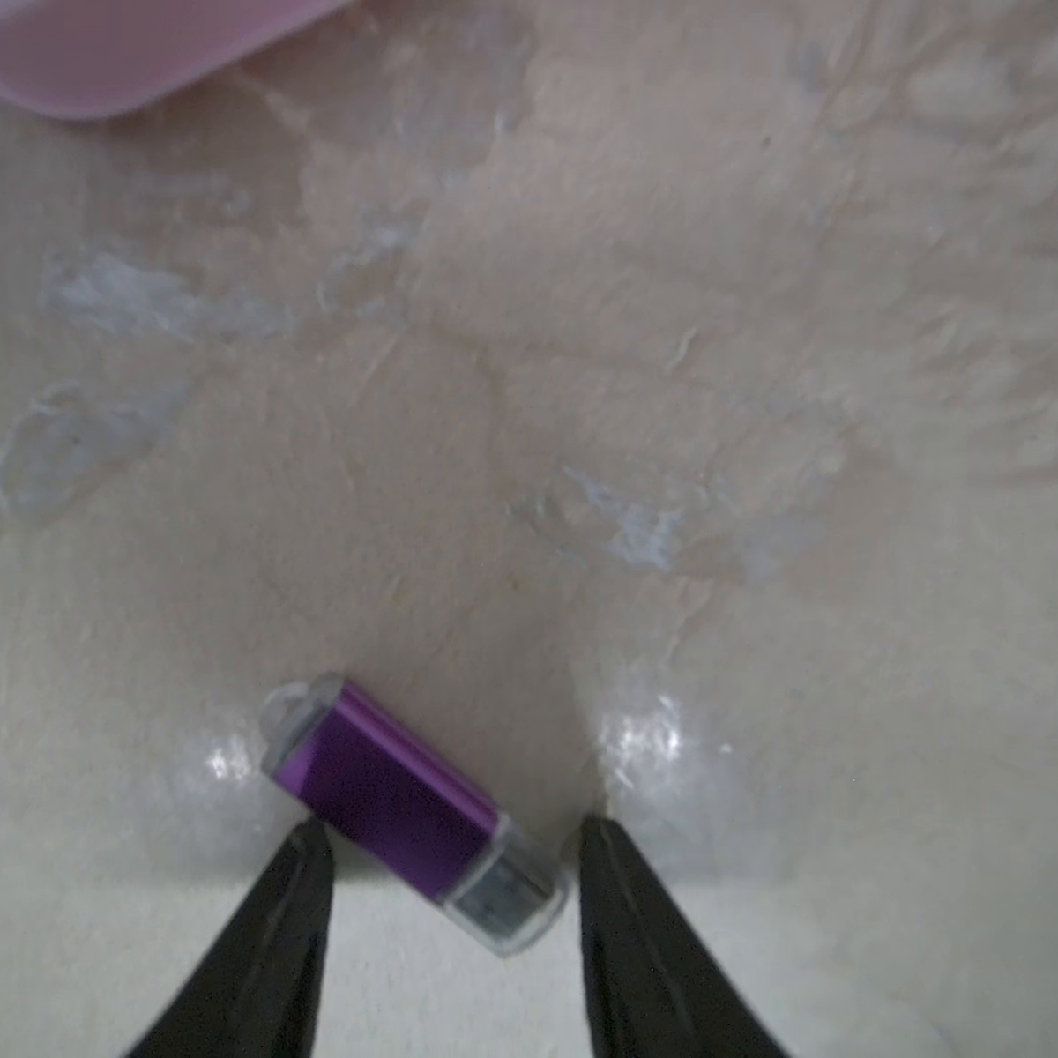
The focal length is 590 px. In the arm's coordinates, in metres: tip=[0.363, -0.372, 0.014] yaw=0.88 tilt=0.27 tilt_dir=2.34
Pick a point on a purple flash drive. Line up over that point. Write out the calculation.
Purple flash drive: at (343, 758)
Going straight down, the gripper lands at: (465, 849)
Gap right in the image ≈ -0.017 m
Gap up in the image ≈ 0.019 m
Image right, in the arm's axes = (cos(yaw), sin(yaw)) = (cos(0.88), sin(0.88)) = (0.637, 0.771)
Image up, in the arm's axes = (-sin(yaw), cos(yaw)) = (-0.771, 0.637)
Move = gap right × image right + gap up × image up = -0.017 × (0.637, 0.771) + 0.019 × (-0.771, 0.637) = (-0.025, -0.001) m
Target = tip + move = (0.363, -0.372) + (-0.025, -0.001) = (0.338, -0.373) m
Length of the move = √((-0.025)² + (-0.001)²) = 0.025 m
Lined up to begin with (within 0.02 m)? 0.025 ≥ 0.02, so no
